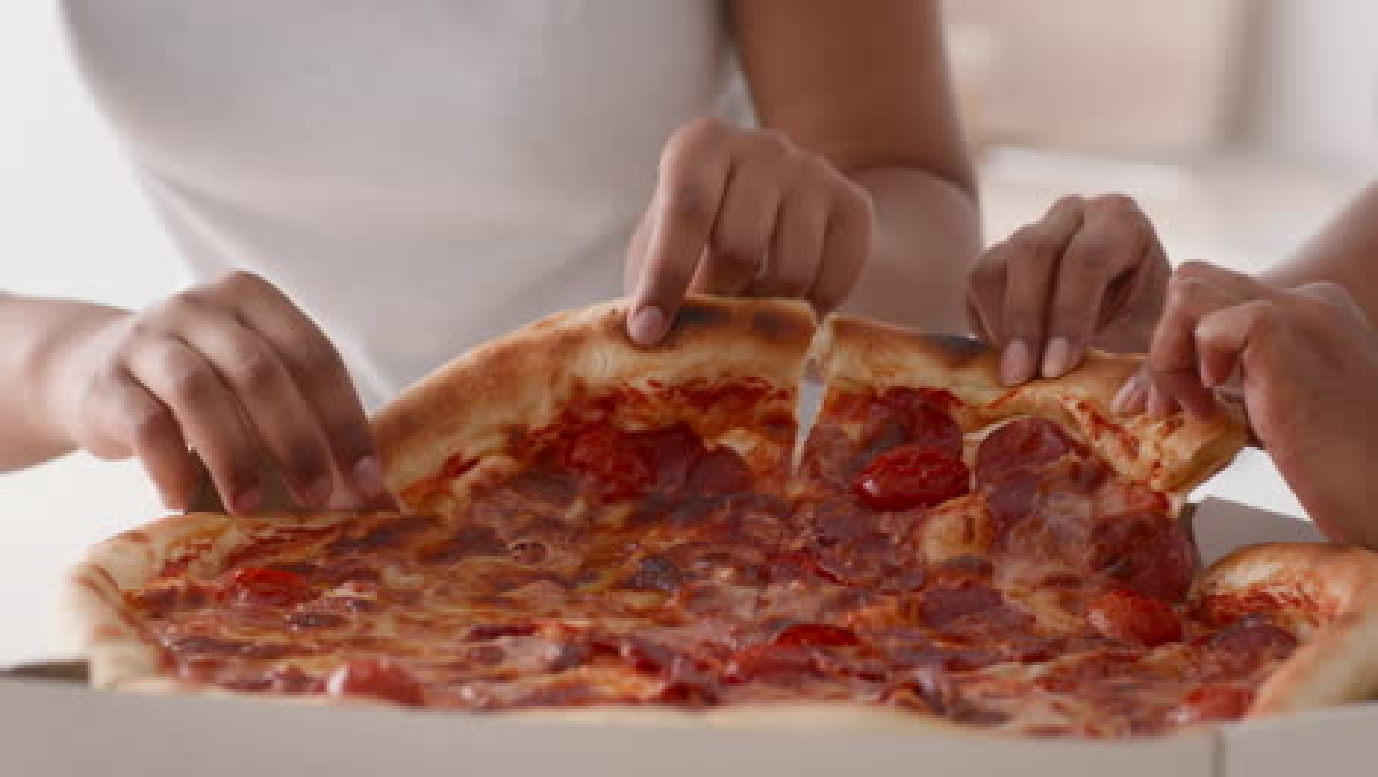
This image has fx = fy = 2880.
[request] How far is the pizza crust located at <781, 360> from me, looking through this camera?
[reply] The pizza crust located at <781, 360> sits about 79.8 cm away.
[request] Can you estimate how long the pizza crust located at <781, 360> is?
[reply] It measures roughly 35.0 cm.
